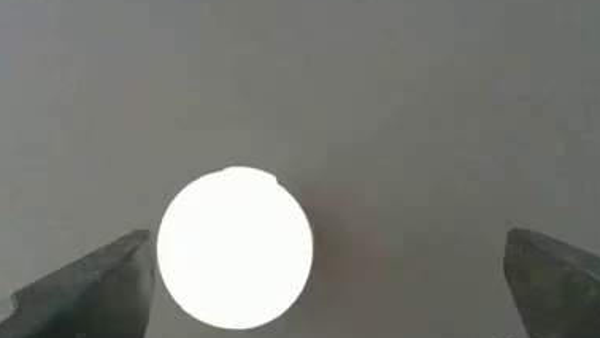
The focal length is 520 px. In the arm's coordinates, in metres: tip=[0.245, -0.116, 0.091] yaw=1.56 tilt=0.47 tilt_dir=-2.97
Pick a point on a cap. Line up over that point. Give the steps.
Cap: at (237, 246)
Where the gripper would land: (328, 240)
Error right in the picture ≈ -0.028 m
Error up in the picture ≈ 0.000 m
Picture right, in the arm's axes = (cos(yaw), sin(yaw)) = (cos(1.56), sin(1.56)) = (0.011, 1.000)
Picture up, in the arm's axes = (-sin(yaw), cos(yaw)) = (-1.000, 0.011)
Move = error right × picture right + error up × picture up = -0.028 × (0.011, 1.000) + 0.000 × (-1.000, 0.011) = (0.000, -0.028) m
Target = tip + move = (0.245, -0.116) + (0.000, -0.028) = (0.245, -0.144) m
Distance to move = √(0.000² + (-0.028)²) = 0.028 m
Lined up before the move (within 0.02 m)? 0.028 ≥ 0.02, so no
